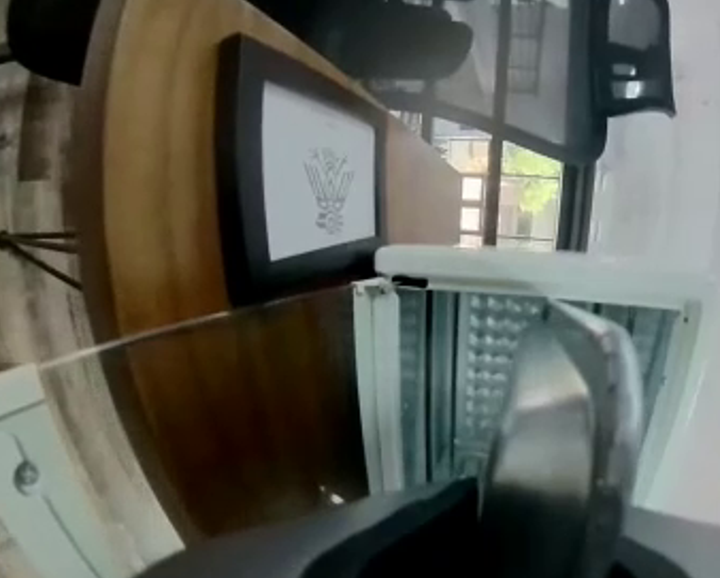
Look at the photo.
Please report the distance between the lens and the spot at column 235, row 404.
0.155 m

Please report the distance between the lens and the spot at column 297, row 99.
0.162 m

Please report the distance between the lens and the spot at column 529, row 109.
0.472 m

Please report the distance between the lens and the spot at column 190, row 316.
0.134 m

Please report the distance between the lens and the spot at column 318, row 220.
0.191 m

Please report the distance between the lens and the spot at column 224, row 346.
0.150 m

